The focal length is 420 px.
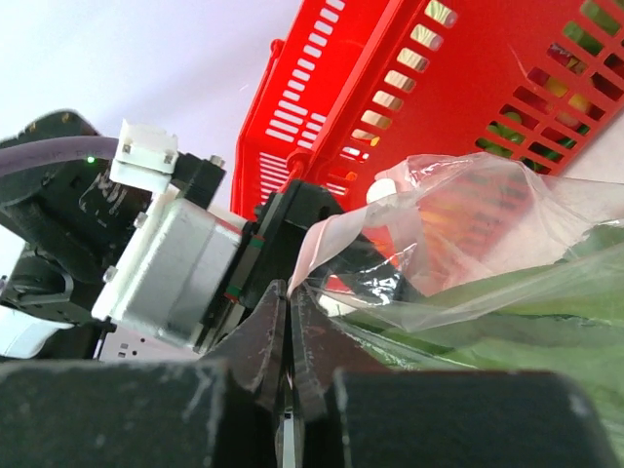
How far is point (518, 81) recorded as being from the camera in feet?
1.014

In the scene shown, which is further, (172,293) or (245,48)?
(245,48)

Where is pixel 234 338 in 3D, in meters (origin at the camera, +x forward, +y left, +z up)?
(0.090, 0.017, -0.023)

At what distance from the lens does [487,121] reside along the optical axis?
32.6cm

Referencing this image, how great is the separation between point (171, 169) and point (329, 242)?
0.259 feet

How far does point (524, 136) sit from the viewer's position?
34.7 cm

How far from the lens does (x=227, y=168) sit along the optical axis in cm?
82.6

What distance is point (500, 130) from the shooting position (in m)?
0.350

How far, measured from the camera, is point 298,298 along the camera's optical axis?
11.8 centimetres

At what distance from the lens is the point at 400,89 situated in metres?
0.293

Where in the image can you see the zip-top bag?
(503, 224)

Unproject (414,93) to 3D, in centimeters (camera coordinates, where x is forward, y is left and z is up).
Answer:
(29.7, -7.1, 9.8)

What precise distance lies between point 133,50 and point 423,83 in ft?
2.072

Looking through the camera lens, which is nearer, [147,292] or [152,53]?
[147,292]

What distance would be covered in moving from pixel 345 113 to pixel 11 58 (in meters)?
0.703

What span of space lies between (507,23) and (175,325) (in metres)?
0.277

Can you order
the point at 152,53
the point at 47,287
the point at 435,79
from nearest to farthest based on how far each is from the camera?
the point at 47,287 < the point at 435,79 < the point at 152,53

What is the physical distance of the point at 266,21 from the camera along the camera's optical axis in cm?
77.5
